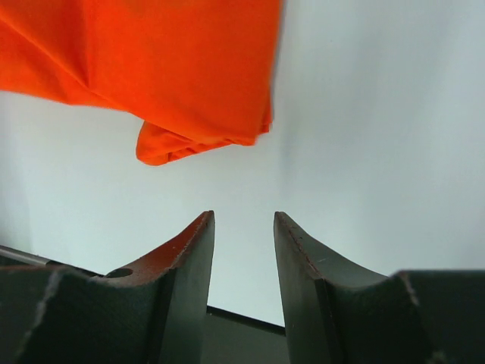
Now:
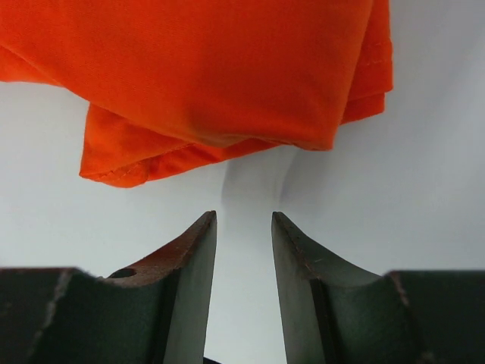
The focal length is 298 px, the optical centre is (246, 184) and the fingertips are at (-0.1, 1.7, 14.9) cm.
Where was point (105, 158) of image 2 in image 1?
[152, 150]
